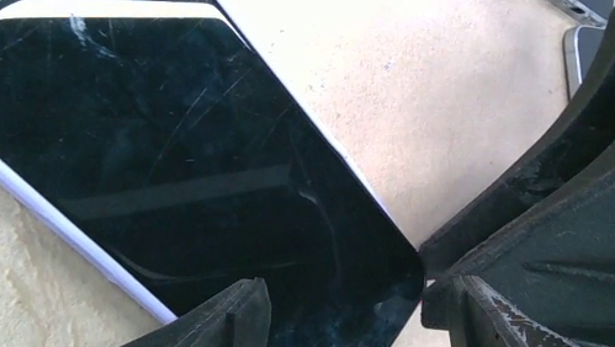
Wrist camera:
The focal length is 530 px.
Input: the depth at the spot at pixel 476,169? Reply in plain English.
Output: It's 23.5 centimeters away.
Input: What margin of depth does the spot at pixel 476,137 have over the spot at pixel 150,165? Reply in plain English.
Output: Roughly 9.1 centimeters.
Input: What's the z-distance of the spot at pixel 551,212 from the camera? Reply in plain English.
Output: Roughly 13.9 centimeters from the viewpoint.
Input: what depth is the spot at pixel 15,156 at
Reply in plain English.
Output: I'd say 13.0 centimeters.
